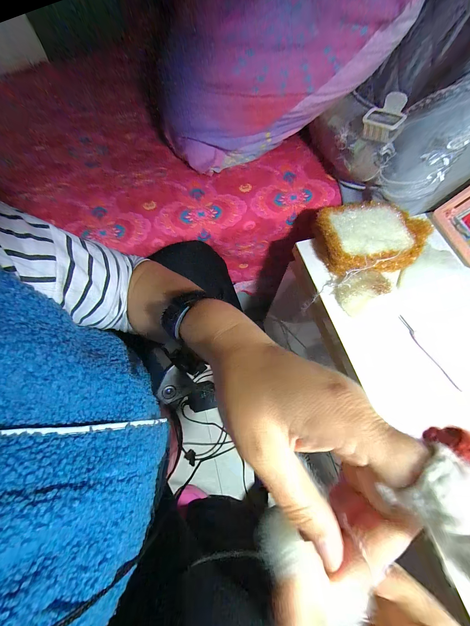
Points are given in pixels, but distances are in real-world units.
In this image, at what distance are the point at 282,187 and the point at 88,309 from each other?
14.57 inches

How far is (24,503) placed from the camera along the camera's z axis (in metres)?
0.14

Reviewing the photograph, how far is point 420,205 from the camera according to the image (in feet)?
1.23

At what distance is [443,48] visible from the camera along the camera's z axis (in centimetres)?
24.4

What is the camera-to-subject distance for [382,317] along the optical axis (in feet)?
1.06

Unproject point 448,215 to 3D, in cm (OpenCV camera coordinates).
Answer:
(36.7, -16.8, 38.1)

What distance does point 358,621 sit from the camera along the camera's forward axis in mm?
130

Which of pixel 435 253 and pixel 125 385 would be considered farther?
pixel 435 253

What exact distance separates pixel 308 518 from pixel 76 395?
0.603 feet

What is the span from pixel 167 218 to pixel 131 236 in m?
0.07

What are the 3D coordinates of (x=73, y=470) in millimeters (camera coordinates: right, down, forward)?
(-120, 117, 165)

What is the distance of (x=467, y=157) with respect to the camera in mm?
297

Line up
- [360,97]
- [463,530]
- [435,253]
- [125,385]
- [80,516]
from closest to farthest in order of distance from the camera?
[463,530] < [80,516] < [125,385] < [360,97] < [435,253]

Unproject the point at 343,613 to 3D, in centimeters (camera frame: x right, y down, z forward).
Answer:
(6.5, 18.0, 13.2)

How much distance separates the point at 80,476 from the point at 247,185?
1.450 ft

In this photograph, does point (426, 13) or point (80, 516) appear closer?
point (80, 516)

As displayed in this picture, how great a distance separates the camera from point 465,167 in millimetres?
312

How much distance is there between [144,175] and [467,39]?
44.4 centimetres

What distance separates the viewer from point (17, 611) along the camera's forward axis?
12.9 centimetres

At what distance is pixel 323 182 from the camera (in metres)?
0.42

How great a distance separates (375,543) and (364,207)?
1.329 feet

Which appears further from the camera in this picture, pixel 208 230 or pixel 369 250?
pixel 208 230

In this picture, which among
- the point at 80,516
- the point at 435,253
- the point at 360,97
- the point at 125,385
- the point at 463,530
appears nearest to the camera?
the point at 463,530
